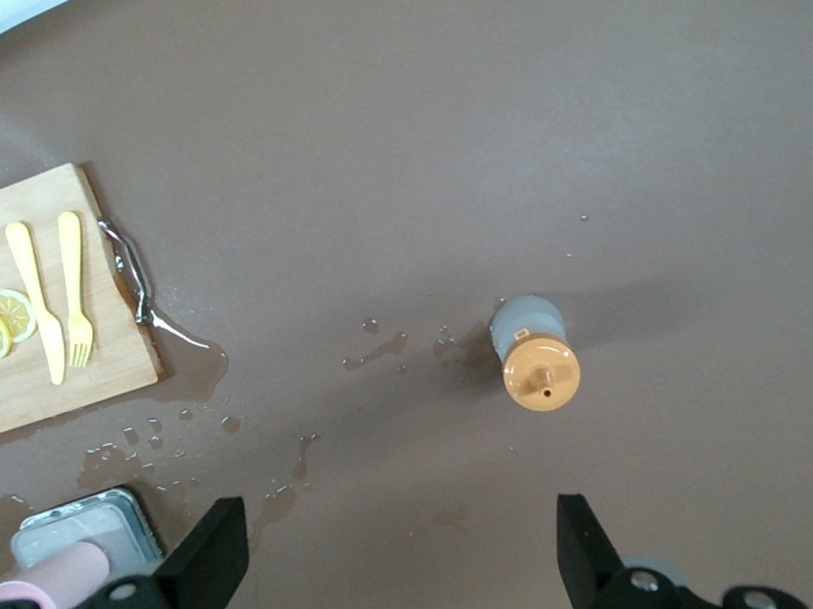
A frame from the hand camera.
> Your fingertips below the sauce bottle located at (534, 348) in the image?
Yes
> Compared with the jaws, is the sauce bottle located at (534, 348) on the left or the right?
Right
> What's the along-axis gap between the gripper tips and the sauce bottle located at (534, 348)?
20.6 centimetres
